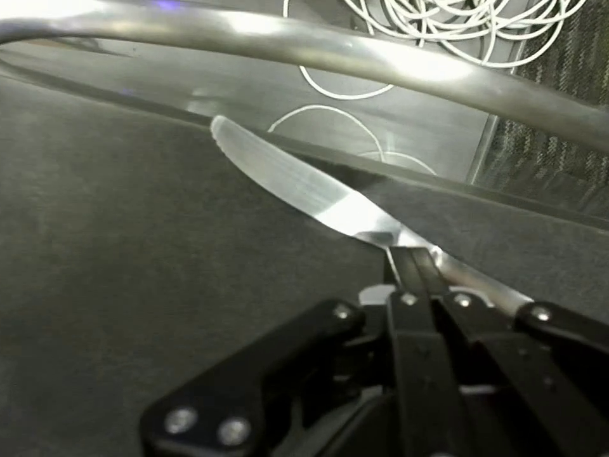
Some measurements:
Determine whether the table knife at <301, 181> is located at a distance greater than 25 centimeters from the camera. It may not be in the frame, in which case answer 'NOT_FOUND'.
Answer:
No.
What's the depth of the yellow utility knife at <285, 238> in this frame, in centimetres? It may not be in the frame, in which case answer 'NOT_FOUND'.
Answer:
NOT_FOUND
